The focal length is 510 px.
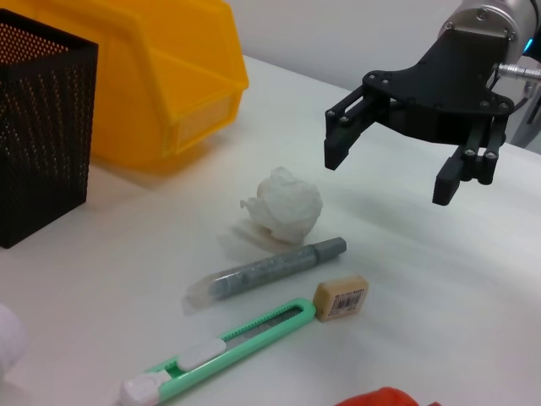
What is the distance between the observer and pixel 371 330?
1.043ft

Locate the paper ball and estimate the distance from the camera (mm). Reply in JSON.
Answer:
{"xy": [283, 206], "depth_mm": 348}

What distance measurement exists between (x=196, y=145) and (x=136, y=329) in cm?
24.1

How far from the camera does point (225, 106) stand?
45.4 cm

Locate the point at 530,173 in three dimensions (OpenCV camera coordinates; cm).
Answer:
(32.9, -3.9, 64.4)

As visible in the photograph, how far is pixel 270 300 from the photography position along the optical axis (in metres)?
0.317

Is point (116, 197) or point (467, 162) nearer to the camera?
point (467, 162)

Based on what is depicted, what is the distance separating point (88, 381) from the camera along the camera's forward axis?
0.781 feet

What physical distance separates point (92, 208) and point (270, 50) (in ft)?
1.755

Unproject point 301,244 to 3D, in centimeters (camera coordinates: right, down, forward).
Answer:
(2.7, 3.0, 38.2)

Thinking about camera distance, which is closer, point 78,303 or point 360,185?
point 78,303

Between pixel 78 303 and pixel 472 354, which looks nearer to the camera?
pixel 78 303

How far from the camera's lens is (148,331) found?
0.895ft

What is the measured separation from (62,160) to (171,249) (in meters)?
0.086

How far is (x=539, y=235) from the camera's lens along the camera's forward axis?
1.640 ft

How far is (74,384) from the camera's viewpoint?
23.5 centimetres

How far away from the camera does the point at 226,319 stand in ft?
0.966

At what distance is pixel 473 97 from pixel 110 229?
0.785 ft
